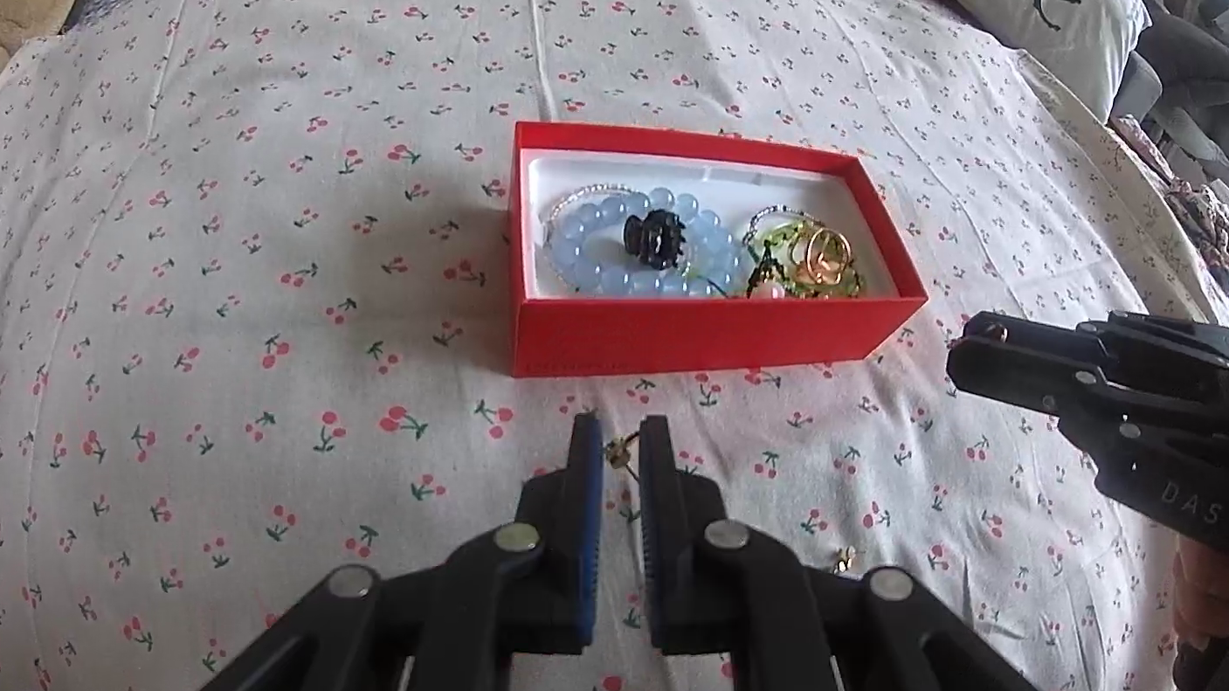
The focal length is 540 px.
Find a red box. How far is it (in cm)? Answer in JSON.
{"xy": [560, 334], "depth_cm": 19.0}
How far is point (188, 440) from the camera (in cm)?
15.9
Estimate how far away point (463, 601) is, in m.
0.064
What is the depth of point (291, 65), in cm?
29.2
